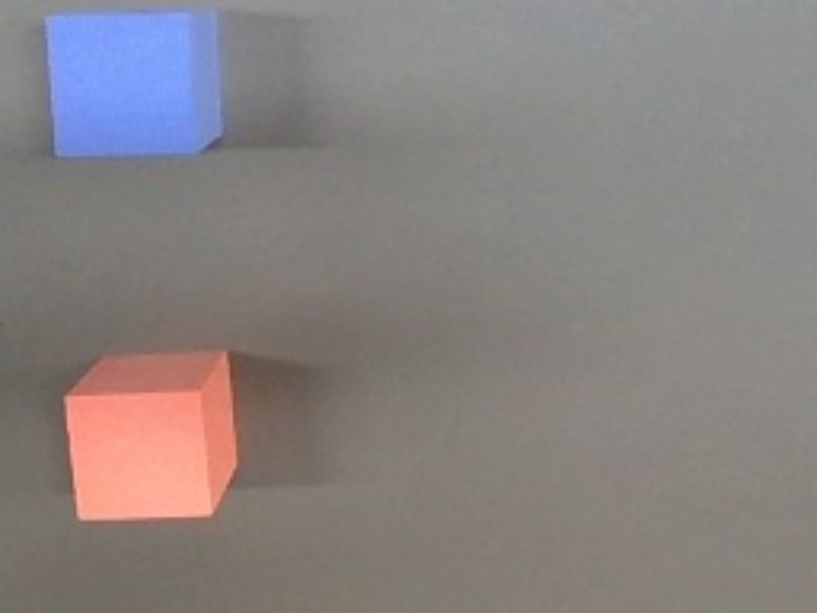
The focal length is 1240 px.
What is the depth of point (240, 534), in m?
0.62
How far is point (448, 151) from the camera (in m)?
0.58
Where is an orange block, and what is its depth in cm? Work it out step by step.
Position in the image: (145, 419)
Opposite edges: (73, 439), (235, 433)
Apparent size = sqrt((235 - 73)**2 + (439 - 433)**2) = 162 px
Actual size ~ 7.4 cm
Distance from the camera = focal length * actual size / apparent size = 1240 * 7.4 / 162 = 56.6 cm
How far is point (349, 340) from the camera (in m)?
0.60
